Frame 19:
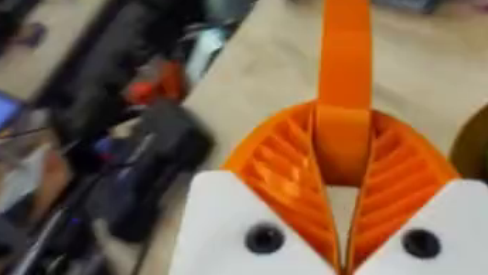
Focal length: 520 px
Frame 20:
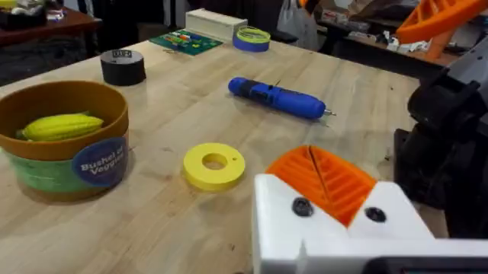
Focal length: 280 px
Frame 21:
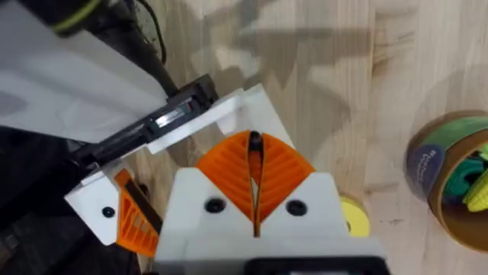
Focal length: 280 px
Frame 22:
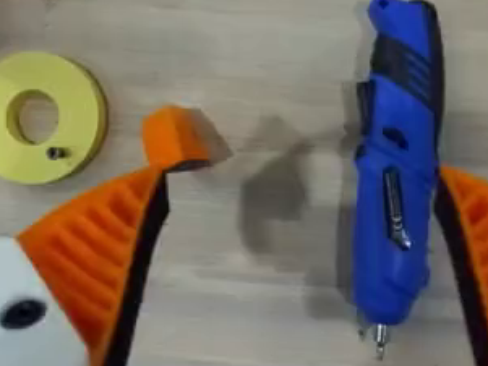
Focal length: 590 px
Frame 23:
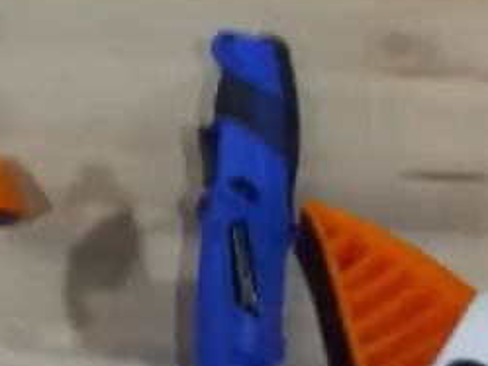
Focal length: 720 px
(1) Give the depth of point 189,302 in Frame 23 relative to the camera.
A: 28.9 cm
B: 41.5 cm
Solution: B
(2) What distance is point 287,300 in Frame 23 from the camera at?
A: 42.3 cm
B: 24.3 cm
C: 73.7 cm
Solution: A
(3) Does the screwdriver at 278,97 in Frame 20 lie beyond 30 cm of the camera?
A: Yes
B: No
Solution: A
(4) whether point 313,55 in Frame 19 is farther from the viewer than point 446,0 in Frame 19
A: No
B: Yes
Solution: B
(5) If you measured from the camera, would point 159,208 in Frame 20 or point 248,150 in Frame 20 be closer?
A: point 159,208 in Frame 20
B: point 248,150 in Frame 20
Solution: A
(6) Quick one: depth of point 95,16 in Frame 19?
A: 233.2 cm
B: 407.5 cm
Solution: A
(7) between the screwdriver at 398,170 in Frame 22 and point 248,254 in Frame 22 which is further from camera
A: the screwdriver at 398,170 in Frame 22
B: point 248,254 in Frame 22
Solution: B
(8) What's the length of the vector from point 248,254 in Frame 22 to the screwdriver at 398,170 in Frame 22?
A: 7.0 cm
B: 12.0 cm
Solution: B
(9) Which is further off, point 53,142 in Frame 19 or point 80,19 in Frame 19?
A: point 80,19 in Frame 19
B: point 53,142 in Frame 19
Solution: A
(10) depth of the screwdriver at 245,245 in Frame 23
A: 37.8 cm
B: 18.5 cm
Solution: A
